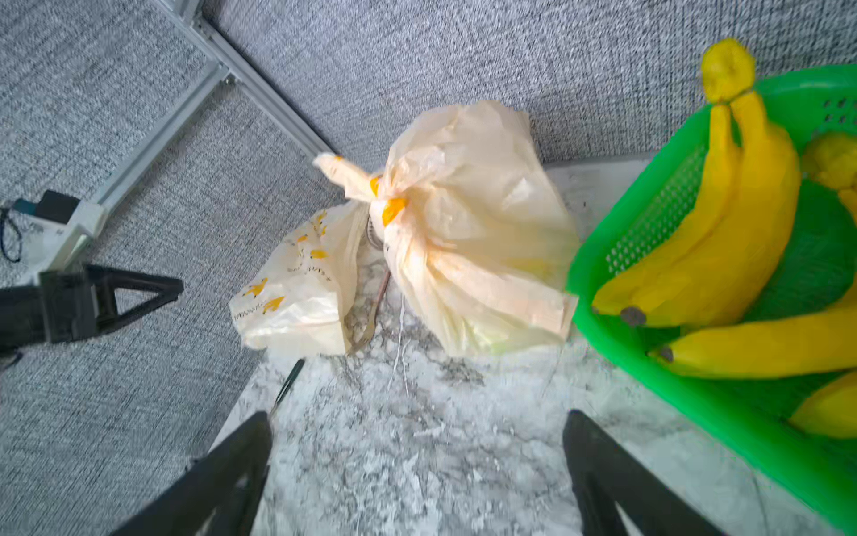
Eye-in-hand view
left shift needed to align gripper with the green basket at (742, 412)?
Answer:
No.
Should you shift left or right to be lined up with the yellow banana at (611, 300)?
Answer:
Looks like right.
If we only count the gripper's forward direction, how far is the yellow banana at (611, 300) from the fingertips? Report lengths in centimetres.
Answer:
Roughly 13.5 cm.
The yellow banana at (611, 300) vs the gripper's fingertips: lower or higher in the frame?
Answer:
In the frame, the yellow banana at (611, 300) appears higher than the gripper's fingertips.
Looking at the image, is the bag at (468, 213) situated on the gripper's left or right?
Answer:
My answer: right.
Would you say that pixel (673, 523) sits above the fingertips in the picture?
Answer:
No.
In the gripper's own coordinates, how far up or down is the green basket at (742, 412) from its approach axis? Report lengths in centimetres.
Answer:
Shift 7.2 cm down.
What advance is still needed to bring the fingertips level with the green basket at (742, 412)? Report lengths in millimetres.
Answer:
Around 65 mm to go.
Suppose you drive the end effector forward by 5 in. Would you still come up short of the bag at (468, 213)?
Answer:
Yes.
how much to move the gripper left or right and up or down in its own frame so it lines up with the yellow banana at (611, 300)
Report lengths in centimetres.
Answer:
Shift 15.0 cm right and 4.2 cm down.
